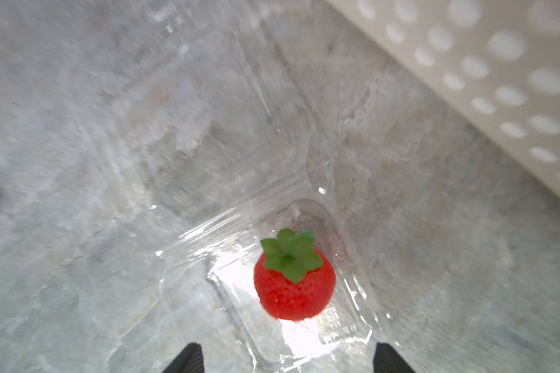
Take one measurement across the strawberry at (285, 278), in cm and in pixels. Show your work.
Actual size: about 3.7 cm
Edges: (257, 293), (326, 258)
Size in pixels = sqrt((326 - 257)^2 + (293 - 258)^2) = 77 px
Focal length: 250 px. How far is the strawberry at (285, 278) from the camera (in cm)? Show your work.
Distance = focal length * actual size / size in pixels = 250 * 3.7 / 77 = 12.0 cm
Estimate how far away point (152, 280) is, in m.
0.162
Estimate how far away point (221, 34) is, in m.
0.134
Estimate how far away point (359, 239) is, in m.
0.140
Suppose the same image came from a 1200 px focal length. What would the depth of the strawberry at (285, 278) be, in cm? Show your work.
Distance = focal length * actual size / size in pixels = 1200 * 3.7 / 77 = 57.7 cm
